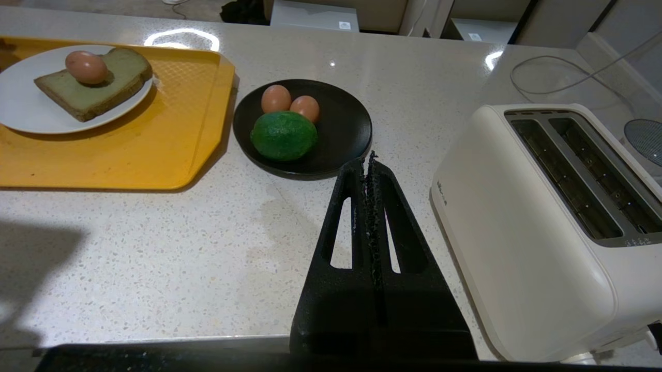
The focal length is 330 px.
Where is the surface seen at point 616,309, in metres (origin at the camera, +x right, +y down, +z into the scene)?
(0.187, 0.080, 0.219)

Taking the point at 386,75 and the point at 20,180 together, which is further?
the point at 386,75

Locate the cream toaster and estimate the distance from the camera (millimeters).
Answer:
(523, 233), 280 millimeters

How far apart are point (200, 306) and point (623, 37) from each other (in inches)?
36.19

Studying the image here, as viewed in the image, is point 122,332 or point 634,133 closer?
point 122,332

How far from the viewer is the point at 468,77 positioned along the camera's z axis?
639 millimetres

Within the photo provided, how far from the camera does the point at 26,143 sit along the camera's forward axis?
1.396ft

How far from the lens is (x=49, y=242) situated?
356mm

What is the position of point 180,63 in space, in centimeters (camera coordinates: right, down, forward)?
(-25.9, -21.1, 56.2)

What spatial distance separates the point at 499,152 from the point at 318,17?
1.750m

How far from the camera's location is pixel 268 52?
61.1cm

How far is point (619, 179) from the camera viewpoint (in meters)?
0.288

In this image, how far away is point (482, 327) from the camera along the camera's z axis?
35.4 cm

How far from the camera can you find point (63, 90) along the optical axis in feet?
1.503

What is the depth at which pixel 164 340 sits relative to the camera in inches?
12.36

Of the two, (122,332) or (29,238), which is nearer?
(122,332)

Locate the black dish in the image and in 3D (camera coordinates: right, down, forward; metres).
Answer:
[341, 129], at (0.011, -0.087, 0.500)

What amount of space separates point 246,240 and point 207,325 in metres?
0.098

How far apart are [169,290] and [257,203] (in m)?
0.136
